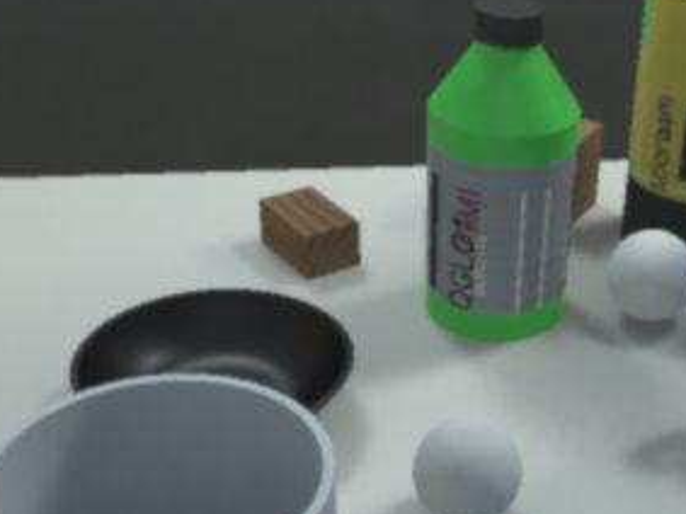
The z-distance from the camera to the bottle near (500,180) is 51.3cm.
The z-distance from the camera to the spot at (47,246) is 63.8cm.
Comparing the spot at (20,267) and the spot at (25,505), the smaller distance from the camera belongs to the spot at (25,505).
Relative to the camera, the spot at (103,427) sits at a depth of 36.7cm.
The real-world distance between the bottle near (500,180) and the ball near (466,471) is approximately 14.2cm.
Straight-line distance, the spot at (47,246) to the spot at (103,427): 28.6cm.
